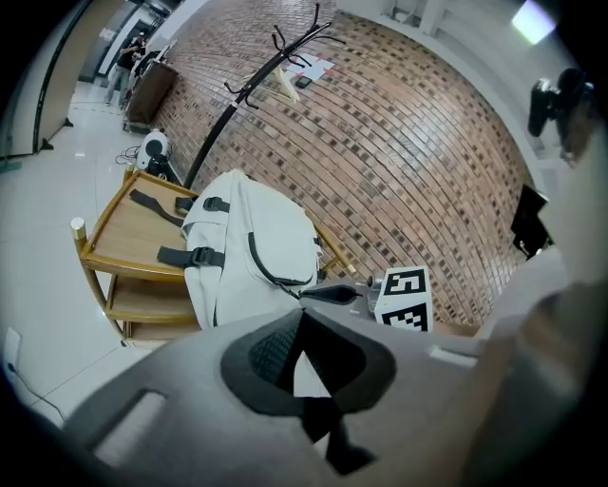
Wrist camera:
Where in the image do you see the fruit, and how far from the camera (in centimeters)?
not in frame
